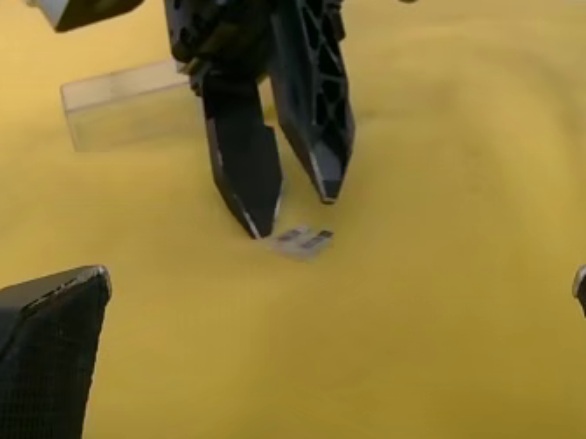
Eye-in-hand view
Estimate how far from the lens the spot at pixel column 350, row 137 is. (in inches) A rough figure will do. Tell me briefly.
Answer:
About 10 inches from the camera.
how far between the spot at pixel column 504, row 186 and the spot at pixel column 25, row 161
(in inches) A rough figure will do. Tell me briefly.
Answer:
Roughly 9 inches in a straight line.
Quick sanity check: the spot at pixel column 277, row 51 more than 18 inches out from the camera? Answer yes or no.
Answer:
no
